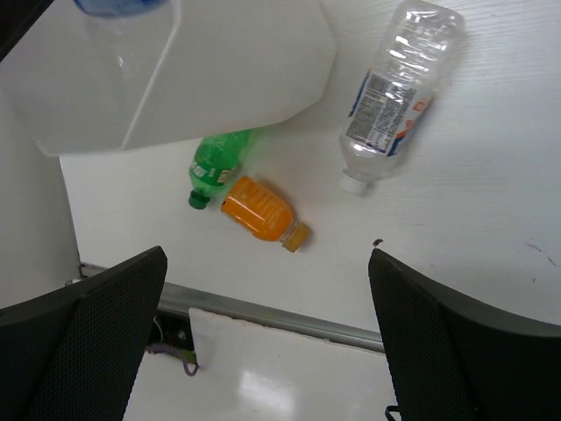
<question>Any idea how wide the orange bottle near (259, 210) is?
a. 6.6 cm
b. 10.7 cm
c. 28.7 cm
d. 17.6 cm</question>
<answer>a</answer>
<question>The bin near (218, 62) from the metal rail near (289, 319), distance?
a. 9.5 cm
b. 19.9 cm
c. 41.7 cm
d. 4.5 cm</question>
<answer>c</answer>
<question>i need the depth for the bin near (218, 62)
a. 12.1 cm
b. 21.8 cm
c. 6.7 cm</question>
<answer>b</answer>
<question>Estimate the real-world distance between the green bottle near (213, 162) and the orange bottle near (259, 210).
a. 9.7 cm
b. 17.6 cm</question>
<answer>a</answer>
